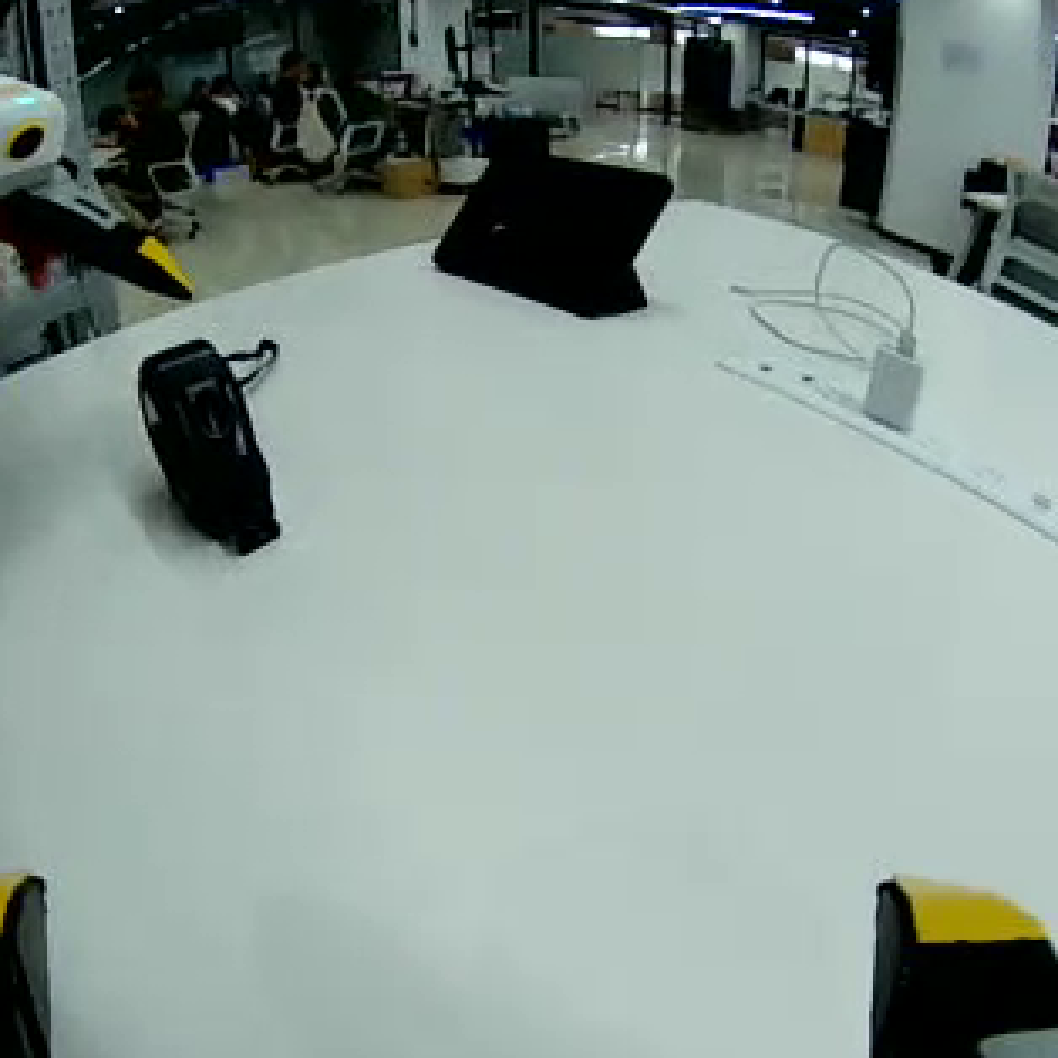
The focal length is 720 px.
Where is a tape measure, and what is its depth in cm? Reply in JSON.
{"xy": [210, 443], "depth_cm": 32.8}
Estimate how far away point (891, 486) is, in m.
0.375
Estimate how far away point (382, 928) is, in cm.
19.9
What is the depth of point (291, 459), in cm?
41.6
